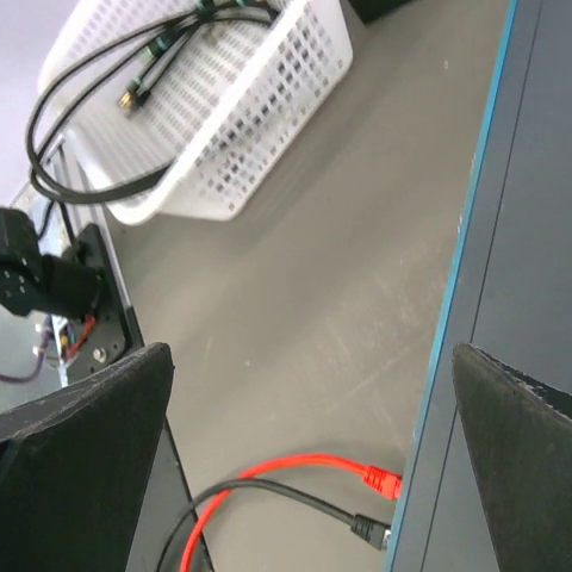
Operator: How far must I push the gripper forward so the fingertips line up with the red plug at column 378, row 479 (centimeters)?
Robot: ~0.9 centimeters.
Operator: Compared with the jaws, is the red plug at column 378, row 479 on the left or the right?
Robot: Right.
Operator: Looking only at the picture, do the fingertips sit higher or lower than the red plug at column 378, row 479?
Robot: Higher.
